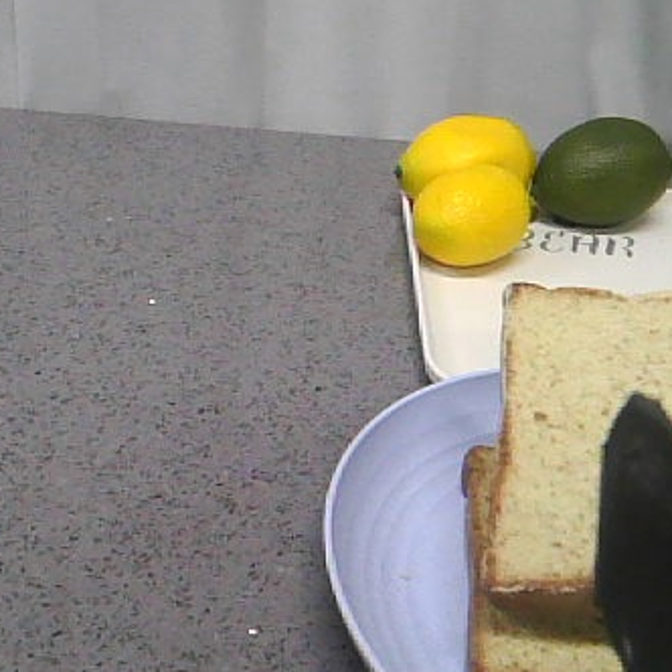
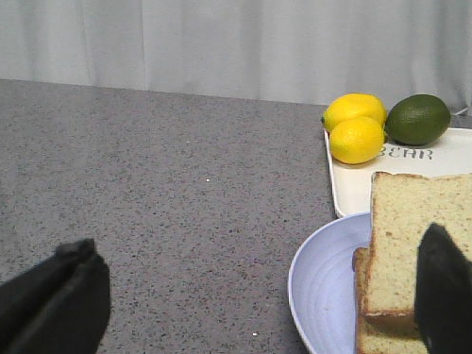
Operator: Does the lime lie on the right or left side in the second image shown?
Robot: right
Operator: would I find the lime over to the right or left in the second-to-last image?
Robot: right
